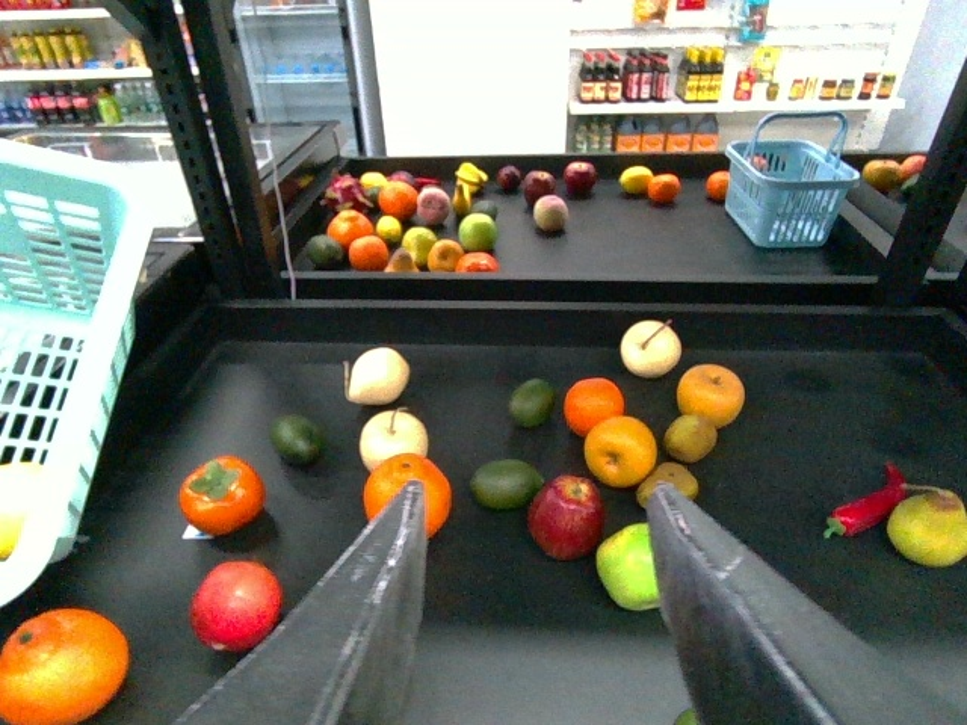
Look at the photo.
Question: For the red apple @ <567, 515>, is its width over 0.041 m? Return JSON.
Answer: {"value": true}

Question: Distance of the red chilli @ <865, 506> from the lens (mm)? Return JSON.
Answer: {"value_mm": 662}

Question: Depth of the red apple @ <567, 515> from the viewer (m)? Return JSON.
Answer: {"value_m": 0.612}

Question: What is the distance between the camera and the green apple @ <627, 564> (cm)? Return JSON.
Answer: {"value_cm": 56.5}

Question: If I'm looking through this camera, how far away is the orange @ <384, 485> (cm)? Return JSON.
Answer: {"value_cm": 63.2}

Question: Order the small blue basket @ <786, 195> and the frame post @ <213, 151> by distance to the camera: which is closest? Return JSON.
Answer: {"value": "frame post"}

